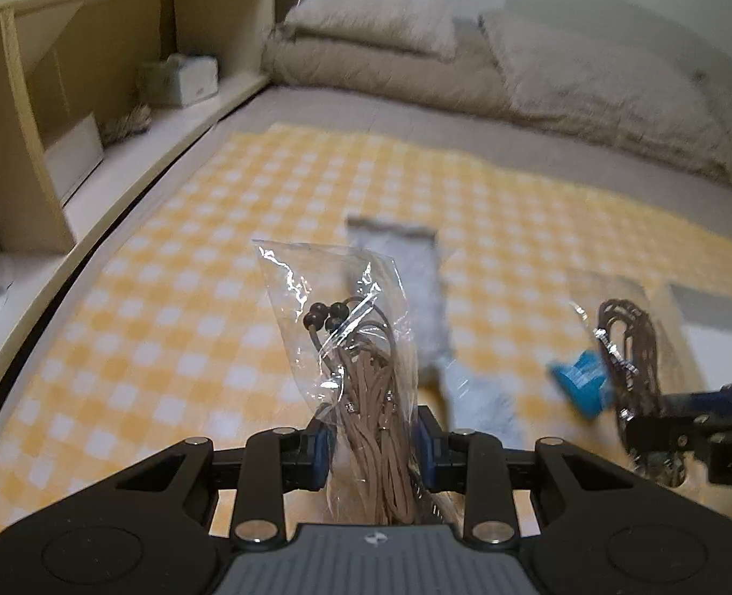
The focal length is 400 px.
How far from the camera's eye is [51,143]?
33.6 cm

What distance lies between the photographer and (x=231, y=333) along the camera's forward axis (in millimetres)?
291

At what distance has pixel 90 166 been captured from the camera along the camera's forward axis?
1.392 ft

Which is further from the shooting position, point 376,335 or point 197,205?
point 197,205

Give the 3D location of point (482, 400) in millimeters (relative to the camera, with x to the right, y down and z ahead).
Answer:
(73, 65, 241)

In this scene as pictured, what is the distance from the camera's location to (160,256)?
1.121 feet

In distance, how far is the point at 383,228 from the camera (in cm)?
32.7

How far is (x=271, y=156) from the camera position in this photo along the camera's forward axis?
1.688ft

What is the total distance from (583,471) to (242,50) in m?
0.957

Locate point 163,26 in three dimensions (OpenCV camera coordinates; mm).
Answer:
(-461, -623, 670)

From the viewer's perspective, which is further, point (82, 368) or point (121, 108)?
point (121, 108)

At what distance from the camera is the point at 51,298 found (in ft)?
0.936

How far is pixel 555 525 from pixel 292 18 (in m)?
0.928

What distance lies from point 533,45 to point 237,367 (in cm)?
94.6

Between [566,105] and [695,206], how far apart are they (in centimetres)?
35.3

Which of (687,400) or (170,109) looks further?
(170,109)

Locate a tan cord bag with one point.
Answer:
[360,359]

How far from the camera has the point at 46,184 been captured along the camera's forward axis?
25.9 cm
